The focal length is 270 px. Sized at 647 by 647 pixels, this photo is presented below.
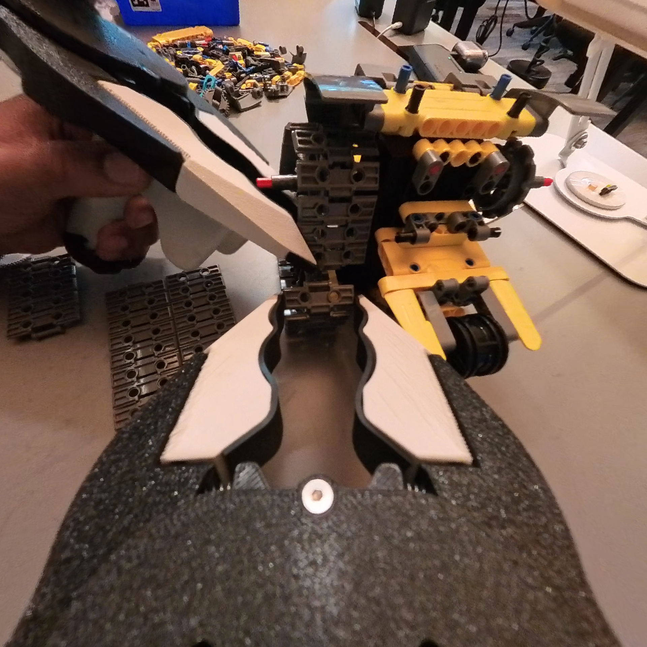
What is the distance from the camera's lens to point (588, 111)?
0.372 ft

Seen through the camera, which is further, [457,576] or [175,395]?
[175,395]

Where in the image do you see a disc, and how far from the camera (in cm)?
(595, 192), 29.5 cm

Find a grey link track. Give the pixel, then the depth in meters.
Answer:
(332, 196), 0.123 meters

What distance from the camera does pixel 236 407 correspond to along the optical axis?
0.244 ft

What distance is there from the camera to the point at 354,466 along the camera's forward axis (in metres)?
0.155

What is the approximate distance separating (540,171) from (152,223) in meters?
0.411

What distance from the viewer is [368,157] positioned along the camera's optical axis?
0.120 meters

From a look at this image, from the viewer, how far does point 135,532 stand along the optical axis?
50mm

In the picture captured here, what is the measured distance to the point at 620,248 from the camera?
267mm

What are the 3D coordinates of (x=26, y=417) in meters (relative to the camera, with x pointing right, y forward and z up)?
(-0.165, 0.150, -0.052)

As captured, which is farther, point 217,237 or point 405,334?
point 217,237

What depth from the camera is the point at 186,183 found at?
10.4 centimetres

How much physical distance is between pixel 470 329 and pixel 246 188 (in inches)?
4.53

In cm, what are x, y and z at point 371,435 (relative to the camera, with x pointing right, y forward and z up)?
(1.3, 7.2, -3.0)

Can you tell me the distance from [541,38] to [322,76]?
4.578m

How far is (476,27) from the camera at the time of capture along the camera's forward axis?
268.1 cm

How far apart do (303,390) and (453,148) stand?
14.8 cm
